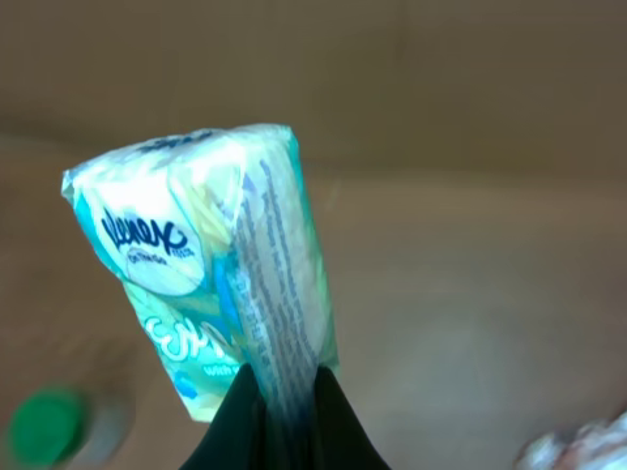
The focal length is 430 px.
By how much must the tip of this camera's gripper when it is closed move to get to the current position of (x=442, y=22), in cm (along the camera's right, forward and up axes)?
(10.1, 22.8, 19.6)

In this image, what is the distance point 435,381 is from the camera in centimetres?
40.9

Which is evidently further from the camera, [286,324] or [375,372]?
[375,372]

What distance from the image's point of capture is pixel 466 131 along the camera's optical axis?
0.425 metres

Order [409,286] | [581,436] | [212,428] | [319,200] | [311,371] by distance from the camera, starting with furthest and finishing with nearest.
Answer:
[319,200]
[409,286]
[581,436]
[311,371]
[212,428]

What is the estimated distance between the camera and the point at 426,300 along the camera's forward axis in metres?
0.446

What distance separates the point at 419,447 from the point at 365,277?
0.172 metres

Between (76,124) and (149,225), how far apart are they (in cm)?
57.5

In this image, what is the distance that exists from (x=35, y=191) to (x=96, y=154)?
4.03 inches

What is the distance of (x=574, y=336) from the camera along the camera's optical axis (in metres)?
0.408

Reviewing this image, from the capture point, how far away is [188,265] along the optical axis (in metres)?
0.077

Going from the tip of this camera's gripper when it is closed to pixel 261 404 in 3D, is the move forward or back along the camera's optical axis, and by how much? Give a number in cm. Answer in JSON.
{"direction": "back", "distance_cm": 2.1}

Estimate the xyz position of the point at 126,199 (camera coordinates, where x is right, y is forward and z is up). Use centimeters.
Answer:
(-3.4, 7.5, 0.6)

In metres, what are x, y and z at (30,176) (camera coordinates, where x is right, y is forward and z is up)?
(-0.427, 0.621, 0.088)

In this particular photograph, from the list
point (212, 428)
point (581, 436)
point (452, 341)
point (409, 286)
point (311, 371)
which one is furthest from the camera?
point (409, 286)

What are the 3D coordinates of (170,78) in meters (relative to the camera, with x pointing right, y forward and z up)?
(-0.149, 0.434, 0.162)

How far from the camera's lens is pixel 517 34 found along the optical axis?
320 mm

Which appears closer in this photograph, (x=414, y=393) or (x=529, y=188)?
(x=414, y=393)

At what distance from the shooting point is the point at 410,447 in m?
0.387

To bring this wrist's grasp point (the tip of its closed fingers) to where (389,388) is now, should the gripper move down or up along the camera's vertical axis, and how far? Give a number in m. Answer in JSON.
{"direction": "down", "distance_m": 0.114}

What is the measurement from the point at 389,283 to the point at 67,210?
0.451 m

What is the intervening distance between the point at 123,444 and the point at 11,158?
490 millimetres

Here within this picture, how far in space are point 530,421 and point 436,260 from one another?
0.172 metres

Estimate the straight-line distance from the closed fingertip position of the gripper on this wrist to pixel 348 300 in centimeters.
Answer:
36.7

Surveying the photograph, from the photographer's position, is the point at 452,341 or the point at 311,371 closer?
the point at 311,371

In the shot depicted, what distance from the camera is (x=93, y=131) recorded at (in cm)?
56.0

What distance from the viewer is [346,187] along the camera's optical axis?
52.3 centimetres
